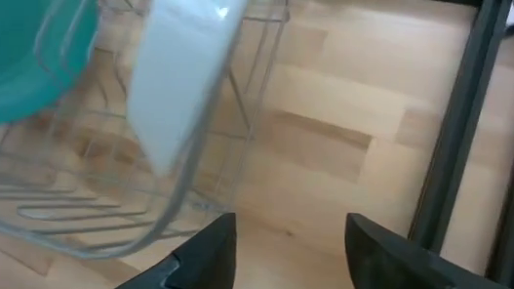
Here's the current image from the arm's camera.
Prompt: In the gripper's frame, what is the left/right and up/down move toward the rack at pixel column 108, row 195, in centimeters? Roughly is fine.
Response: The sideways and vertical offset from the gripper's axis to the rack at pixel column 108, row 195 is 16 centimeters left and 7 centimeters down.

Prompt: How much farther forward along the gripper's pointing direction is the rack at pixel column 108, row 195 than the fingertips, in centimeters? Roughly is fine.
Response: 17 centimeters ahead.

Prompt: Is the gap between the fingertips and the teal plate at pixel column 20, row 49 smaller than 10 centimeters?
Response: No

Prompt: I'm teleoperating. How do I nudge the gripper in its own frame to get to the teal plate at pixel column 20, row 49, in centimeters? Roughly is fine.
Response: Move the gripper 25 centimeters left, 6 centimeters up and 22 centimeters forward.

